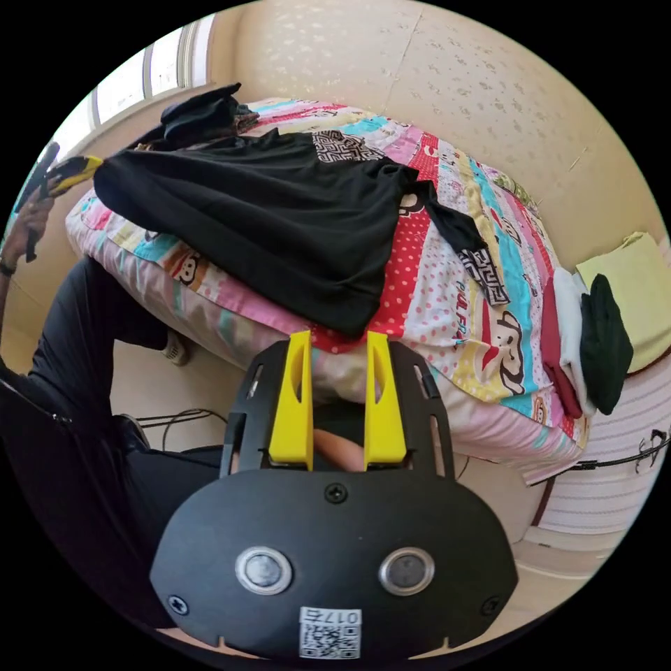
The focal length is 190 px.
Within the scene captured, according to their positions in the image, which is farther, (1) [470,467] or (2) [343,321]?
(1) [470,467]

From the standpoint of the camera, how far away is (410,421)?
6.9 centimetres

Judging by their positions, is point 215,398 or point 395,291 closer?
point 395,291

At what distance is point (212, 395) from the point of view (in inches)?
28.55

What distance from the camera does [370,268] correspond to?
9.08 inches

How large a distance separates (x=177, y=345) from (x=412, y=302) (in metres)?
0.882

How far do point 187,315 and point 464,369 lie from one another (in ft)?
1.240

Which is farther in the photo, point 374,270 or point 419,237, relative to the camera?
point 419,237

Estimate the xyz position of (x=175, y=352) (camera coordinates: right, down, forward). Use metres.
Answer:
(-0.670, 0.040, 0.661)

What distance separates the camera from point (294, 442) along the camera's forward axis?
2.46 inches

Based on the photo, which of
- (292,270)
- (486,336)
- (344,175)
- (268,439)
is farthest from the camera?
(344,175)

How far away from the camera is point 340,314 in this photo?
0.206 metres

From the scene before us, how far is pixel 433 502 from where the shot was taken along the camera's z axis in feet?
0.130

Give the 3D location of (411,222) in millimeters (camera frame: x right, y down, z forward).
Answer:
(144, -225, 310)

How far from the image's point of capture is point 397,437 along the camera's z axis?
64 mm

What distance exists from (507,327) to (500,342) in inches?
2.48

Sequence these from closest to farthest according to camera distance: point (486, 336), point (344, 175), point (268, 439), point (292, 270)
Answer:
point (268, 439) < point (292, 270) < point (486, 336) < point (344, 175)

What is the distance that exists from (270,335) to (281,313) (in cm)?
2.7

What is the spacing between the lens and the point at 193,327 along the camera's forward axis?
0.237 m

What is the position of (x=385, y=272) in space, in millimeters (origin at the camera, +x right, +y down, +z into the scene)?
(66, -92, 239)

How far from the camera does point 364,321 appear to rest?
0.683 feet

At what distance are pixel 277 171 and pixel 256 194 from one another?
0.106 m

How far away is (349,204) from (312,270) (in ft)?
0.627
